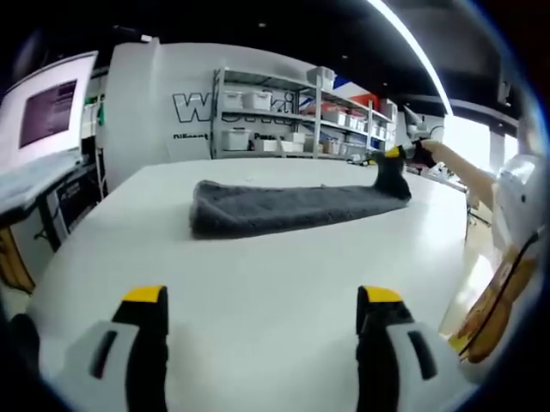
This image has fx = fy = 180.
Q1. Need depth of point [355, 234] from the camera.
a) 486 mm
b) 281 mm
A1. b)

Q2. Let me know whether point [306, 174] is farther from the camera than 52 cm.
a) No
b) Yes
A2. b)

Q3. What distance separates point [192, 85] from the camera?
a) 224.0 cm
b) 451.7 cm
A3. a)

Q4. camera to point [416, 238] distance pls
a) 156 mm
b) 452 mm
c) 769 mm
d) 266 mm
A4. d)

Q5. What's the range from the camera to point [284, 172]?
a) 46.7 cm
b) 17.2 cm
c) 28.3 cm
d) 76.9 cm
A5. d)

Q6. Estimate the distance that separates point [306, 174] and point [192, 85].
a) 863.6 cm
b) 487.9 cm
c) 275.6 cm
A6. c)

